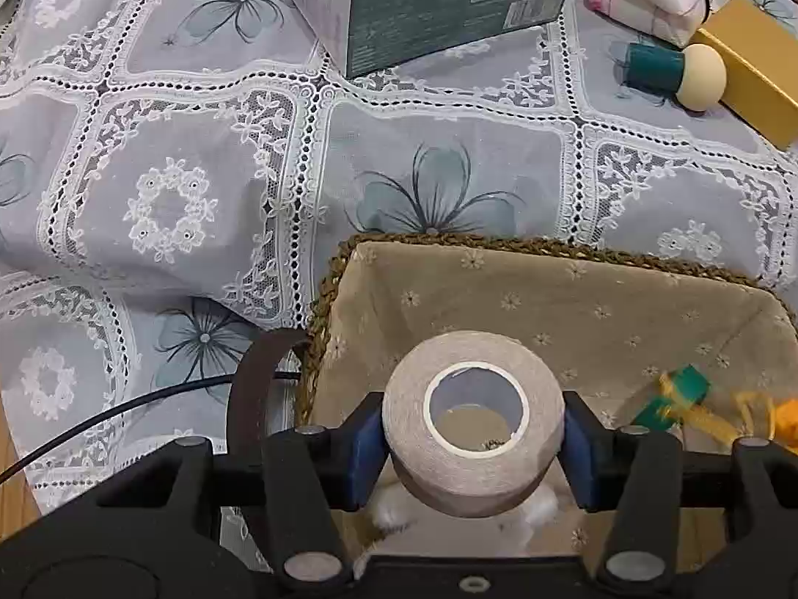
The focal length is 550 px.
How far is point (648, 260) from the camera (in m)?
0.247
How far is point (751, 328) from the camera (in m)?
0.264
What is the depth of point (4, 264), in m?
0.202
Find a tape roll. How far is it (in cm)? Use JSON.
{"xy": [449, 374], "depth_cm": 13.4}
